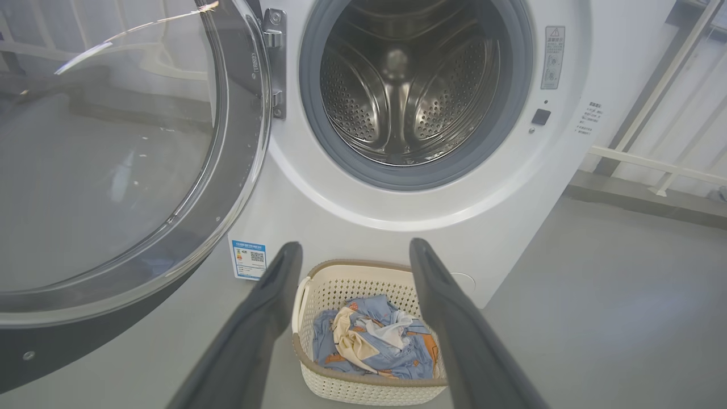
the point at <663, 153> distance from lens (millimeters)	1244
depth reading for the point at <369, 209> (millimeters)	509
depth excess of the point at <671, 276> over the point at <339, 230> (millimeters)	380
camera depth of the point at <571, 293> (millimeters)	759
the point at <596, 333> depth estimate (millimeters)	654
the point at <558, 319> distance from viewpoint (millimeters)	674
